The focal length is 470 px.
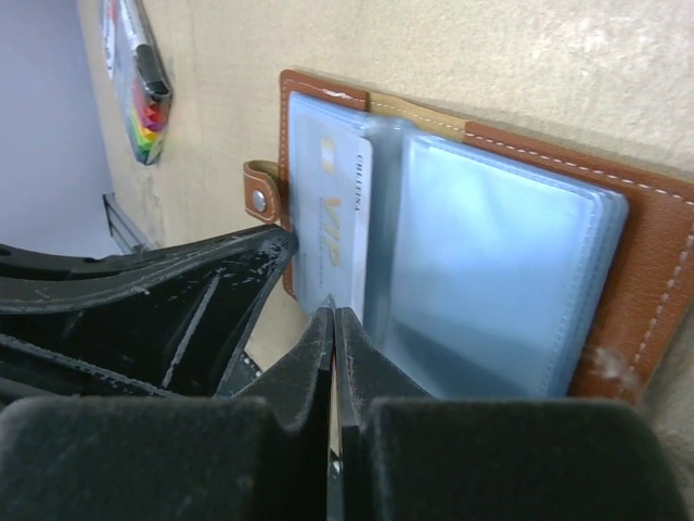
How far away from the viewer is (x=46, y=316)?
0.514ft

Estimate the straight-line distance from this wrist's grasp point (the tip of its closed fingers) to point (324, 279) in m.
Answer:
0.040

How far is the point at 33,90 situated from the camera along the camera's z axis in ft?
1.892

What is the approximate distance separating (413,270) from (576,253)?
0.172 feet

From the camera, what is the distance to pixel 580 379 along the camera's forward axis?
0.108m

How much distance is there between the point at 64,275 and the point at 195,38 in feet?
0.521

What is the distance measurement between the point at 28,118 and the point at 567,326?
688 mm

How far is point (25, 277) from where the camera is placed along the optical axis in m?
0.174

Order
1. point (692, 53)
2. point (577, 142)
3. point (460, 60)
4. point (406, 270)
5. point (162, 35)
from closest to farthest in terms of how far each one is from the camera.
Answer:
point (692, 53)
point (577, 142)
point (460, 60)
point (406, 270)
point (162, 35)

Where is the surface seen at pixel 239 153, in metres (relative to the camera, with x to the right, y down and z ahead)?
(-0.058, -0.057, 0.253)

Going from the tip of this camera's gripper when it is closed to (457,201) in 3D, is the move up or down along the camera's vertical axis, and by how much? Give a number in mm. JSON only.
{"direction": "up", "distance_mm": 33}

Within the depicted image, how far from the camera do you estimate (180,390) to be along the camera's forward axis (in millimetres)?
187

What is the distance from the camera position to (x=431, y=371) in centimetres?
14.4

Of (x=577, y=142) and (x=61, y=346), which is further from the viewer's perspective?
(x=61, y=346)

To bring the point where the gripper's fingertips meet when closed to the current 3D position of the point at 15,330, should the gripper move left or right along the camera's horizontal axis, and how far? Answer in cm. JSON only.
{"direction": "left", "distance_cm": 10.5}

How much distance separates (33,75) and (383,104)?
0.609m

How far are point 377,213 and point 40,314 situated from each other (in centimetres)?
11.8

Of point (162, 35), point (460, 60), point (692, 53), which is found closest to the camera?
point (692, 53)

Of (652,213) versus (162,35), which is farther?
(162,35)

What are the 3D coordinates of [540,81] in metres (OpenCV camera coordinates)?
(0.043, -0.040, 0.106)

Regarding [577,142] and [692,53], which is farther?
[577,142]

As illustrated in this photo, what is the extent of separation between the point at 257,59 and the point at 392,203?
11.4 centimetres

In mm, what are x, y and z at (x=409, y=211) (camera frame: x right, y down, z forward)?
(18, -14, 136)

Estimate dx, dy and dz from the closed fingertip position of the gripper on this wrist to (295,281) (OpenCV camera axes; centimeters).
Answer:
(-2.0, -0.8, 7.1)

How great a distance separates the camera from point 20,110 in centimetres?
57.6

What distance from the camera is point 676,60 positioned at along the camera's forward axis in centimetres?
8.4

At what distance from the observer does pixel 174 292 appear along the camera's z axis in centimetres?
17.9
